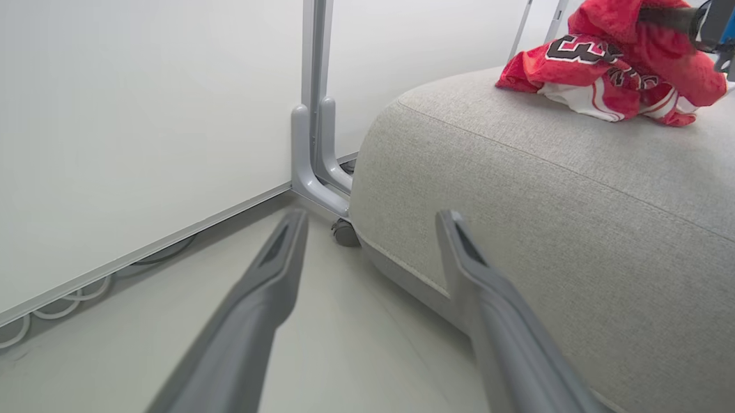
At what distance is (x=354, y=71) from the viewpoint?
0.731 m

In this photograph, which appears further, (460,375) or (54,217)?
(460,375)

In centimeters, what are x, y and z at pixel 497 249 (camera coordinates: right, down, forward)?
(14.6, 4.9, 38.0)

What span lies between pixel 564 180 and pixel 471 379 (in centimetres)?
32.7

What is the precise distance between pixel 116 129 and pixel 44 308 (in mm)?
309

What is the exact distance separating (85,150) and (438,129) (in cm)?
42.8

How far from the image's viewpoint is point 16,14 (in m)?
0.311

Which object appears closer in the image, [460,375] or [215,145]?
[460,375]

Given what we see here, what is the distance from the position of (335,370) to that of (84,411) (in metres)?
0.305

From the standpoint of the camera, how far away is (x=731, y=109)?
19.90 inches

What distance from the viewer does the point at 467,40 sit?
1062mm

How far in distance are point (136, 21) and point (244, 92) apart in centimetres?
17.5

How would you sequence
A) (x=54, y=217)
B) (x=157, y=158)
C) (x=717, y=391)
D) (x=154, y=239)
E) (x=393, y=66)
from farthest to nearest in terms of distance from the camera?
1. (x=393, y=66)
2. (x=154, y=239)
3. (x=157, y=158)
4. (x=54, y=217)
5. (x=717, y=391)

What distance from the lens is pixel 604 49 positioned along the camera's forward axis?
1.110 feet

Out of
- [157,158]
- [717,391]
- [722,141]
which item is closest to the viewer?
[717,391]

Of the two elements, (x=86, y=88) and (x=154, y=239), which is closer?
(x=86, y=88)

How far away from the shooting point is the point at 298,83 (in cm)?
62.3

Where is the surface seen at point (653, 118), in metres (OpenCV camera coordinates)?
(0.352, -0.109, 0.392)

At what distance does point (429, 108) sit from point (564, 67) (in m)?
0.158

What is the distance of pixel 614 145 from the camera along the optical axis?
339 mm

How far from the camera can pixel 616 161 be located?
0.322 m

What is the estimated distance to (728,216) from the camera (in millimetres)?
269

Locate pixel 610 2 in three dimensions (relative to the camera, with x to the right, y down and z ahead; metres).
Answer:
(0.247, -0.208, 0.320)
